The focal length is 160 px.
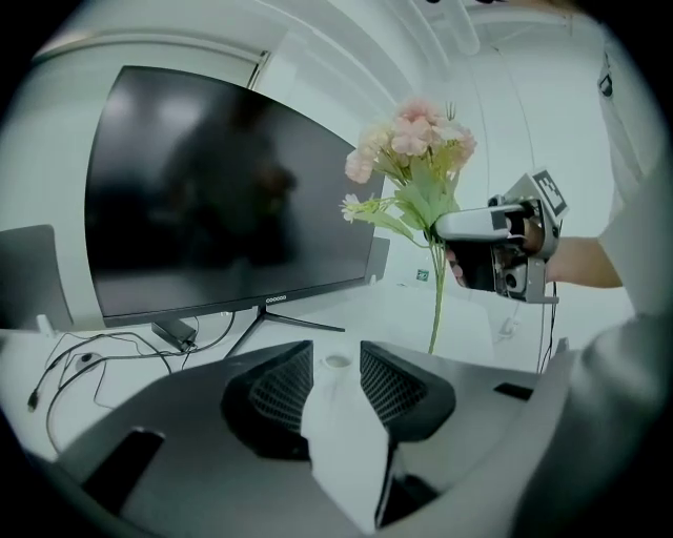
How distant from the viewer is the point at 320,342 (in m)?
0.342

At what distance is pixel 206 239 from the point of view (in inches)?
7.23

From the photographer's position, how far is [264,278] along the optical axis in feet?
0.888

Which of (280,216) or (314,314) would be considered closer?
(280,216)

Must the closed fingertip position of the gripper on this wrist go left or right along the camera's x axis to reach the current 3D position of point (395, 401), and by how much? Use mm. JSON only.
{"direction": "right", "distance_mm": 22}

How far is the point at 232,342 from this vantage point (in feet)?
0.922

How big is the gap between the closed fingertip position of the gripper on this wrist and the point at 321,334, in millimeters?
284

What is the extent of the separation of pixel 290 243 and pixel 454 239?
0.254m

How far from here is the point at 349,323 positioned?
0.438m

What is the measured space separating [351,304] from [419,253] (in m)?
0.523

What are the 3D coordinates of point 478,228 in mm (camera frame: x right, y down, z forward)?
(133, -36, 117)

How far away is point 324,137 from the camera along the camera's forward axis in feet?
0.834

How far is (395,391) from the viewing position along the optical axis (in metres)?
0.065

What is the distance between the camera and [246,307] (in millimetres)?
260

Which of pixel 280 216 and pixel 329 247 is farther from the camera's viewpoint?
pixel 329 247

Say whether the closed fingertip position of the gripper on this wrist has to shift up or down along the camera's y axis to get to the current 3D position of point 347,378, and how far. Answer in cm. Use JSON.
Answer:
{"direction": "down", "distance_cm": 15.0}

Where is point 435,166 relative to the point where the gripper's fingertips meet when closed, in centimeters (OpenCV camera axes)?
(9.6, -16.0, 2.5)

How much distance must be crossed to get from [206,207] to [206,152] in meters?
0.073

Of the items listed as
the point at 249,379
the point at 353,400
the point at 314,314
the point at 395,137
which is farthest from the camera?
the point at 314,314

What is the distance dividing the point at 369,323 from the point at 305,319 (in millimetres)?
187

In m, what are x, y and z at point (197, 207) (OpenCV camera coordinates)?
(-0.184, -0.079, 0.161)

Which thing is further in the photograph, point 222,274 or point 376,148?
point 222,274

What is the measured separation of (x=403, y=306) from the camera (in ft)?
1.967

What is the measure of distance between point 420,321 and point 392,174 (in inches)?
19.36

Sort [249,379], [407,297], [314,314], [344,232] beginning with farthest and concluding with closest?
[407,297], [314,314], [344,232], [249,379]

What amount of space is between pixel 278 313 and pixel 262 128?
41.5 centimetres

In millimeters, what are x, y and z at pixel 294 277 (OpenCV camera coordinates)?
(-87, 22, 320)
